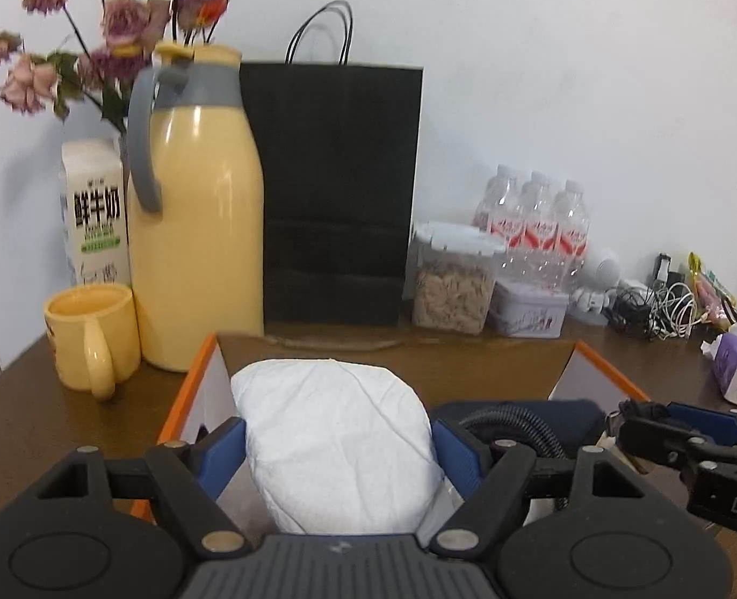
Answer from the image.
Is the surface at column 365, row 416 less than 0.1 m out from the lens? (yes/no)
No.

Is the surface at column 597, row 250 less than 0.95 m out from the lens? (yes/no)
Yes.

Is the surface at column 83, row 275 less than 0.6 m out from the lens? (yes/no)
Yes.

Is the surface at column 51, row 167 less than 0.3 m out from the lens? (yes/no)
No.

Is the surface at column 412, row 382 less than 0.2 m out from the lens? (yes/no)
No.

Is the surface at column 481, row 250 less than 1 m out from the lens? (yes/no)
Yes.

